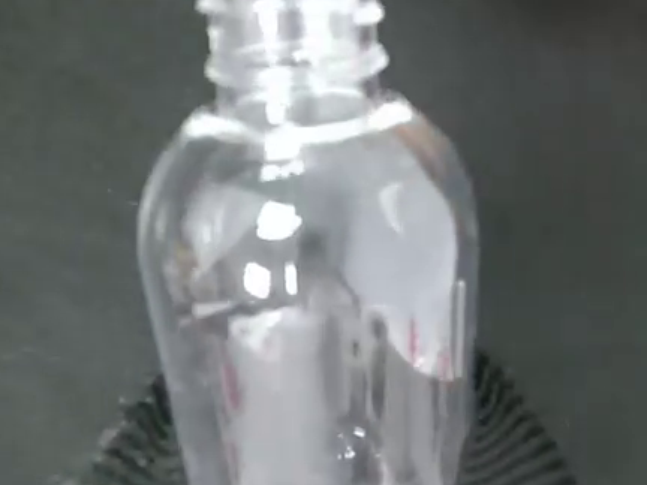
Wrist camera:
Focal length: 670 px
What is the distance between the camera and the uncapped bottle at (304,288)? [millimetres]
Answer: 94
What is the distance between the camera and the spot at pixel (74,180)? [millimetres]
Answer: 170
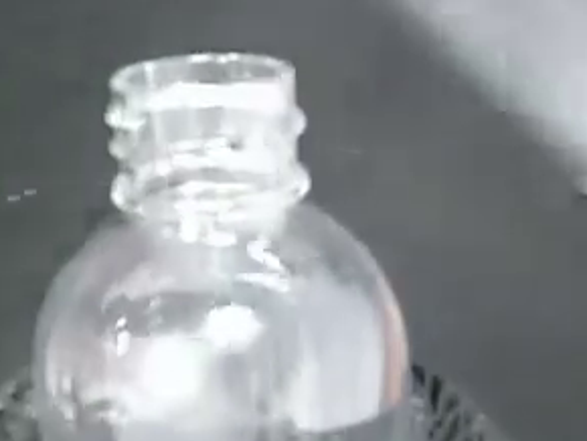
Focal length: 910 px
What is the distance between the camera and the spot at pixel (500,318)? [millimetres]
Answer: 232
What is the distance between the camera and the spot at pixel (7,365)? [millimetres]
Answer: 215
